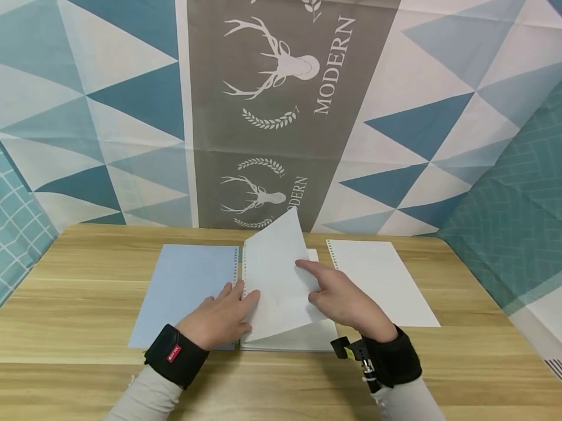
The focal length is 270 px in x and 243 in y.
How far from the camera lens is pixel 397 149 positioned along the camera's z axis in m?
0.56

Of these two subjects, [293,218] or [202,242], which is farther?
[202,242]

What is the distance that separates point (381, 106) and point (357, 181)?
0.18m

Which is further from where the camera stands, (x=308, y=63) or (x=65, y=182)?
(x=65, y=182)

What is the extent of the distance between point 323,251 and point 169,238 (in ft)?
1.26

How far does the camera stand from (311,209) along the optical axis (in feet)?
2.20

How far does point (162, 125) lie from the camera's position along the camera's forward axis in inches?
19.26

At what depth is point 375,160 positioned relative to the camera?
0.58 metres

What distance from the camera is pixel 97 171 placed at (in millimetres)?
544

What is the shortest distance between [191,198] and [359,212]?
16.19 inches

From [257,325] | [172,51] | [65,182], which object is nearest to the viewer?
[172,51]

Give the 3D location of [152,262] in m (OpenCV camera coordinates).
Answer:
(-0.289, 0.130, 0.587)

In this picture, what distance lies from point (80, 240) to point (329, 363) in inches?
23.85

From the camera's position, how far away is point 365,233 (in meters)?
0.77

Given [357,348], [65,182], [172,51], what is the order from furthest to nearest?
[65,182] → [172,51] → [357,348]

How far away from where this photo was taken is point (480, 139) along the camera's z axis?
0.57 metres

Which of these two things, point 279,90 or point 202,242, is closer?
point 279,90

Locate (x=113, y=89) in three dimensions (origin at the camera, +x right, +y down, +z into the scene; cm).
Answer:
(-29.0, -23.5, 44.5)

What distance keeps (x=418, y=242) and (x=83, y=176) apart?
0.84 m

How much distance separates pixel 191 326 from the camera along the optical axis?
0.35 m

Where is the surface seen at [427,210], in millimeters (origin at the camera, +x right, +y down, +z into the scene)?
(393, -1, 785)

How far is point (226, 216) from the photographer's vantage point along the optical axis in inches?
26.56

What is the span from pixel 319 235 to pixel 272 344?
1.130 feet
